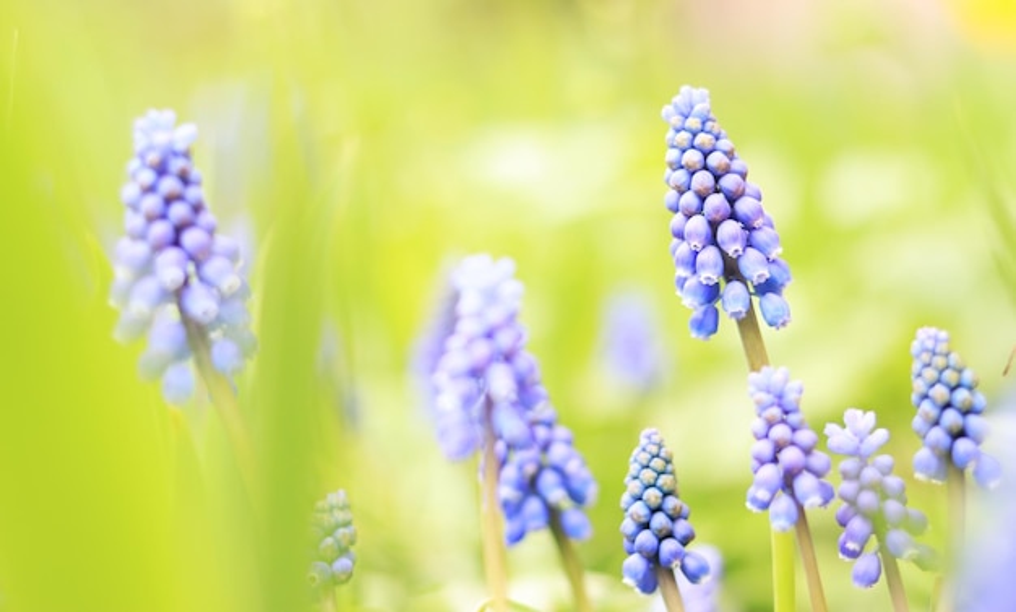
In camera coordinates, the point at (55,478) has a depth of 22 centimeters.
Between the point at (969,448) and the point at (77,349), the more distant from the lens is the point at (969,448).
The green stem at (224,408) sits 31 centimeters from the camera.
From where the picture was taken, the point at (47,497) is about 22 centimeters away.
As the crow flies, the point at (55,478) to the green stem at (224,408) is 9 centimeters.
